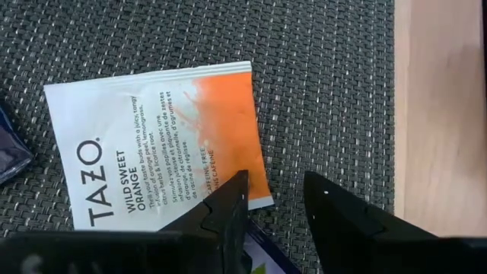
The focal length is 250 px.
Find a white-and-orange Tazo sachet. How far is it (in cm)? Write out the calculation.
Location: (160, 144)
Edge pixels: (62, 164), (258, 132)
Span in the image = √((258 - 62)² + (164 - 132)²) = 199 px
Physical span ≈ 8.5 cm
Depth = focal length · physical span / span in the image = 250 · 8.5 / 199 = 10.7 cm
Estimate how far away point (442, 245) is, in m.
0.037
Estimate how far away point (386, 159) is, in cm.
11.9
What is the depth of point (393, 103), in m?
0.127
